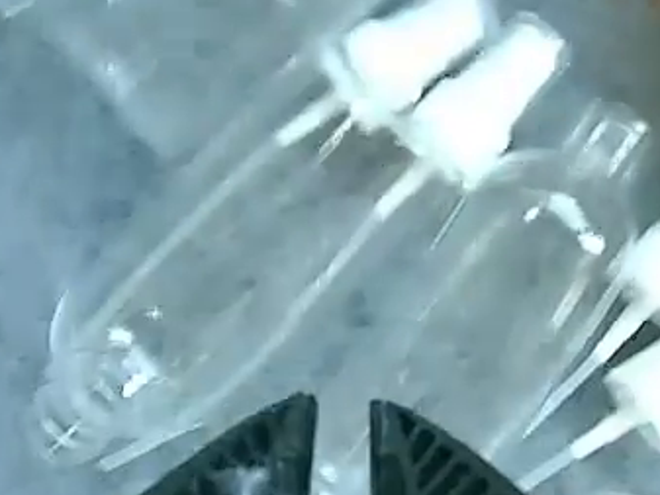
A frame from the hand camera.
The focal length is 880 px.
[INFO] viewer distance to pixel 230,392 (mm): 218
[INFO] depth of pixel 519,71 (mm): 204
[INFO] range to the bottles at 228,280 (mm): 220
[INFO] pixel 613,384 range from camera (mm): 201
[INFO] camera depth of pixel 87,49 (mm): 224
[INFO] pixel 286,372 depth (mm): 218
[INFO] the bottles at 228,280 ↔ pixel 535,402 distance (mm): 82
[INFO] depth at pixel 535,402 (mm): 214
